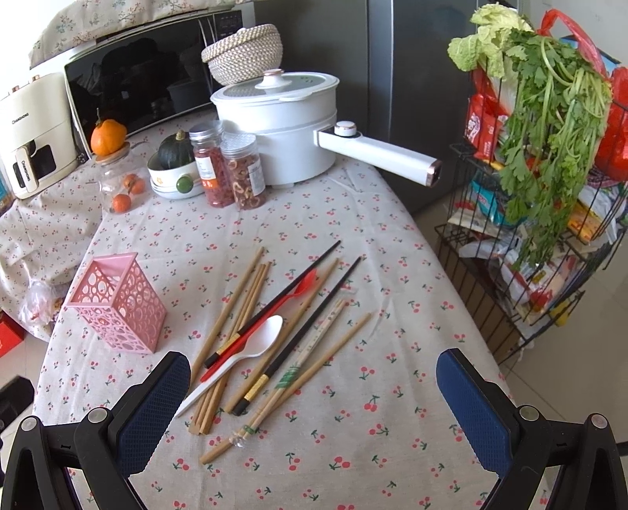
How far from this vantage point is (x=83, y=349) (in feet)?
0.99

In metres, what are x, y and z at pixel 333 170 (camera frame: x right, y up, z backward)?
(0.035, 0.189, -0.568)

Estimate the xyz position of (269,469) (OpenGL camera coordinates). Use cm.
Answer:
(-4.2, -18.4, -21.4)

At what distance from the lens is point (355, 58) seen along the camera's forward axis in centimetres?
56.8

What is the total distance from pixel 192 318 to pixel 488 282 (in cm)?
49.0

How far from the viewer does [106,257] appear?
0.28 m

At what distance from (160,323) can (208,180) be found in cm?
25.7

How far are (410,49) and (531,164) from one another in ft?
1.52

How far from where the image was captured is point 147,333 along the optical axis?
29.6cm

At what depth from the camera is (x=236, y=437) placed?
0.751ft

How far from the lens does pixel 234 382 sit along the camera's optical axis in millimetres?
281

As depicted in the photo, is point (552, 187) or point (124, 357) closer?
point (552, 187)

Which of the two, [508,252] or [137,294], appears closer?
[137,294]

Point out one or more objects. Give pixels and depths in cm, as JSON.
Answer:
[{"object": "red spoon", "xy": [305, 283], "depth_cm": 36.7}, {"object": "green squash", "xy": [175, 151], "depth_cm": 48.7}, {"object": "white spoon", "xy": [247, 350], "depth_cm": 29.8}, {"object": "long handle", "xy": [386, 157], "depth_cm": 40.0}, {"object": "pink perforated utensil holder", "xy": [118, 301], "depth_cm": 24.7}]

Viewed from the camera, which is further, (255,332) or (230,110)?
(230,110)

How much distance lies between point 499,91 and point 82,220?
3.054 ft

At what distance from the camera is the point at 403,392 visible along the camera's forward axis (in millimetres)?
258

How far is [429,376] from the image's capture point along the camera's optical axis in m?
0.27
